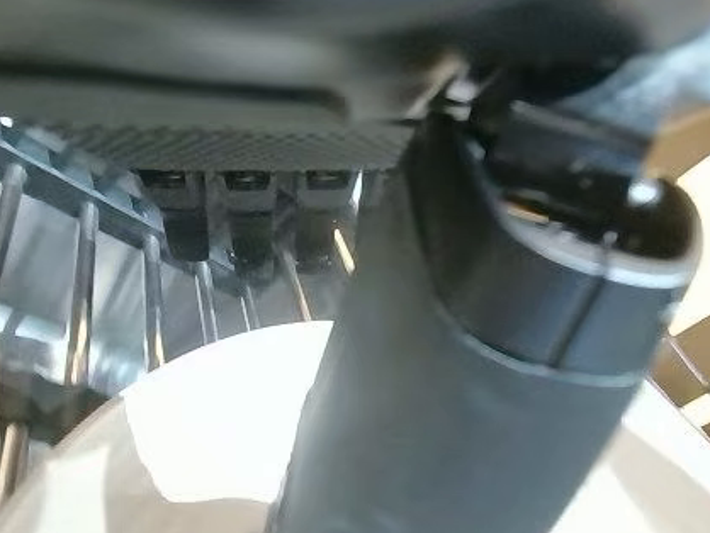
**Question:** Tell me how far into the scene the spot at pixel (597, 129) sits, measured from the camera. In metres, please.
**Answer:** 0.057 meters

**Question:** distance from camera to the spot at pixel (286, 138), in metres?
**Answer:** 0.073 meters

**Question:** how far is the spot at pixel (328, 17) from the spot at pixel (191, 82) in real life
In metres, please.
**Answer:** 0.017 meters

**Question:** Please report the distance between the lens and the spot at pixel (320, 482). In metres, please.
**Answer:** 0.068 meters

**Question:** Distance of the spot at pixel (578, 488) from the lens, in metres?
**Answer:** 0.064 meters

